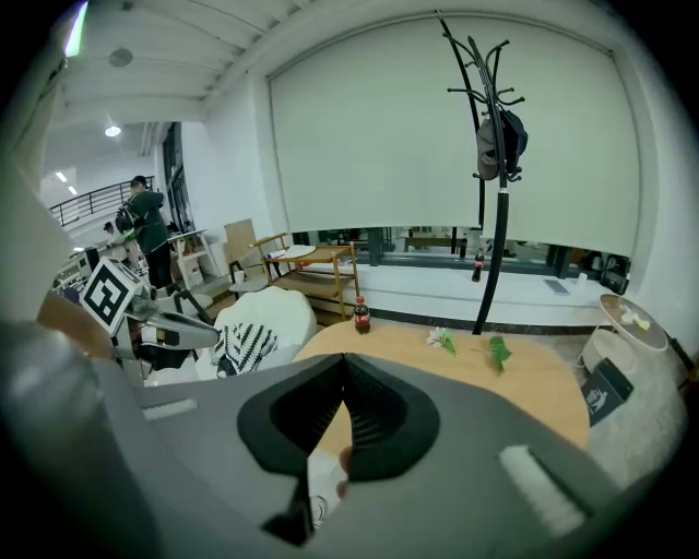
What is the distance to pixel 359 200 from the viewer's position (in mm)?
1235

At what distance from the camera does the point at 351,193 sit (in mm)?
1242

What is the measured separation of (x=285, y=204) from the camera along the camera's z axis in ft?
5.15

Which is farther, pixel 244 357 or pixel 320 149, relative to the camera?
pixel 320 149

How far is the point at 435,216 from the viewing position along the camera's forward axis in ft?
3.41

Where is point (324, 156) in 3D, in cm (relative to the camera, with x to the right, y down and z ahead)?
(-16.0, -96.2, 119.8)

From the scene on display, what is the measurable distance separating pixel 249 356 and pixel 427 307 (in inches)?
46.85

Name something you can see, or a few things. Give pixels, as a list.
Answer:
- tabletop (525, 382)

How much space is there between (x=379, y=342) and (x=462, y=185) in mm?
1091

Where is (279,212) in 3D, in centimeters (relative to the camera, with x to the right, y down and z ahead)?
(-65.2, -60.9, 154.0)

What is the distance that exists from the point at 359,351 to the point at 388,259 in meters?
1.05

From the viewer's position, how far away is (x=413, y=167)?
0.97m

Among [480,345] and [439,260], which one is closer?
[480,345]

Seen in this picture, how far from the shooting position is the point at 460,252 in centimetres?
135.2

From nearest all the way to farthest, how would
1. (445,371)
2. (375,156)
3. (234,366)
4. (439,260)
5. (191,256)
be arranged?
(445,371), (234,366), (375,156), (439,260), (191,256)

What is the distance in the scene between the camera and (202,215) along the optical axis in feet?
6.95

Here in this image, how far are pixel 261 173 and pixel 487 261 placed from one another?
2112mm

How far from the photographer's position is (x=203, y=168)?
66.43 inches
